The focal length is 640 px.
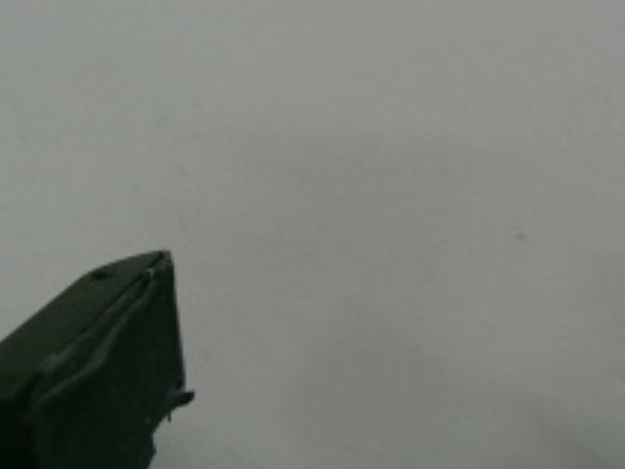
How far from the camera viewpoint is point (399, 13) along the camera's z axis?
194 millimetres

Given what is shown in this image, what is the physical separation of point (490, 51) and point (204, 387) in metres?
0.122

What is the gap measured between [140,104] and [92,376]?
0.121m

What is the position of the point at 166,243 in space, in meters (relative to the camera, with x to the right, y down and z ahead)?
(-0.033, 0.002, 0.154)

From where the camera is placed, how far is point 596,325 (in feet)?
0.434

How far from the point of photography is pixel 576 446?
119 millimetres

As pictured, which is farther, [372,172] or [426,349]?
[372,172]

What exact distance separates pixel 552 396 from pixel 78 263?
0.355 ft

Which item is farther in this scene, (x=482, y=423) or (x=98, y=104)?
(x=98, y=104)

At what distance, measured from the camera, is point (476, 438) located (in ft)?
0.401

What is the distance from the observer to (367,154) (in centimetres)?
16.4

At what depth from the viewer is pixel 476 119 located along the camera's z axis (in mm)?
168

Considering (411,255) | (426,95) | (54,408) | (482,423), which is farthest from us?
(426,95)

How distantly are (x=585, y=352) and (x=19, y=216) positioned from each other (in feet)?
0.438

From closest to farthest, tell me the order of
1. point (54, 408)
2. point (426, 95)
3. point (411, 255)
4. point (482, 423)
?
1. point (54, 408)
2. point (482, 423)
3. point (411, 255)
4. point (426, 95)

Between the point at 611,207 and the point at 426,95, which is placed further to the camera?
the point at 426,95

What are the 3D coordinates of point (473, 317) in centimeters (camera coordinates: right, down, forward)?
(3.5, 1.8, 13.6)

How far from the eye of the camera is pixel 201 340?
0.139 metres

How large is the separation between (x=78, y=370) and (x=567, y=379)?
96mm

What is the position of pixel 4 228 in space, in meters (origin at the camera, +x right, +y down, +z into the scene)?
(-0.071, -0.001, 0.160)

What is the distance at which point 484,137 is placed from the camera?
164 millimetres

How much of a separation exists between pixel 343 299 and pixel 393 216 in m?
0.025

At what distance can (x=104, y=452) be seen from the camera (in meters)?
0.074
